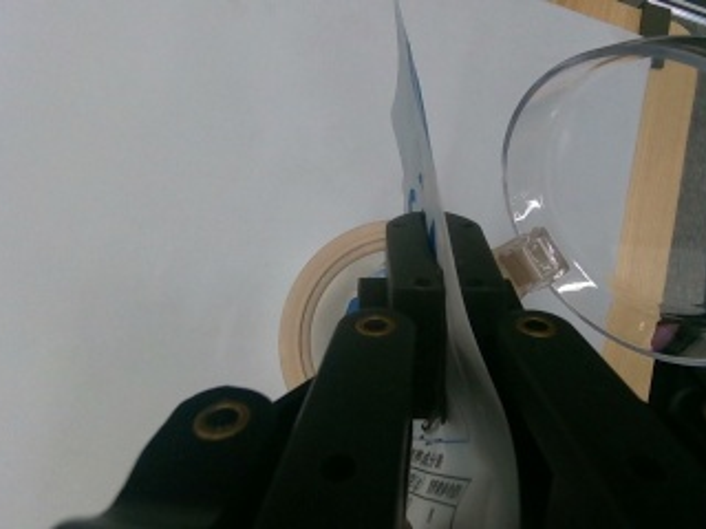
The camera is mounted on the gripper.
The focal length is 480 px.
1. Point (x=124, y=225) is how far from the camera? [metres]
0.249 m
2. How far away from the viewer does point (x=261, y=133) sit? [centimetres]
26.0 cm
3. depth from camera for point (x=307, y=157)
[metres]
0.260 m
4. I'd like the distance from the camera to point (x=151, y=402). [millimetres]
236 mm
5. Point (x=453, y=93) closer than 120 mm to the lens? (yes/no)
no
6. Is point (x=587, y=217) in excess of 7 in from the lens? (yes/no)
yes
